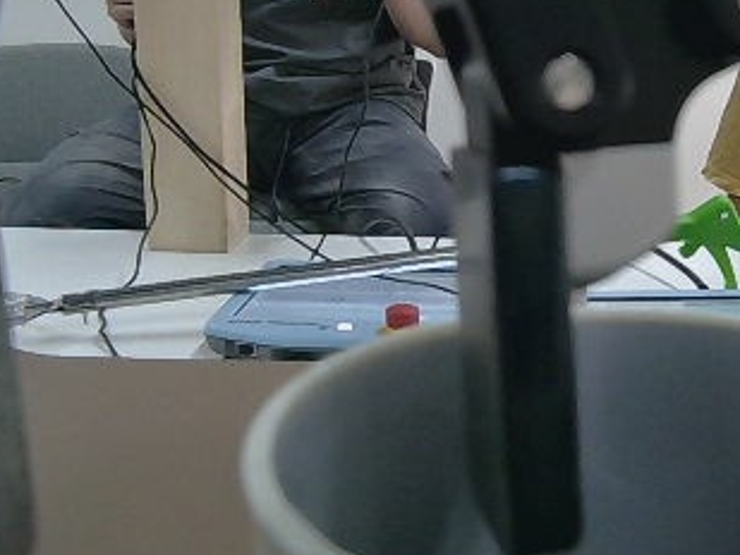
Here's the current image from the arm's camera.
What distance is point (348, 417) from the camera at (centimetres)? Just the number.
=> 14.0
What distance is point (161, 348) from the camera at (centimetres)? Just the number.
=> 100.8
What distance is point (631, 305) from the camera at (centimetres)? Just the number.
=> 101.3
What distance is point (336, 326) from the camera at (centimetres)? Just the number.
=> 96.1
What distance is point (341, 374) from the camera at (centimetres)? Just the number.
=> 13.9
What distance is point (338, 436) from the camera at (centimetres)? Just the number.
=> 13.8
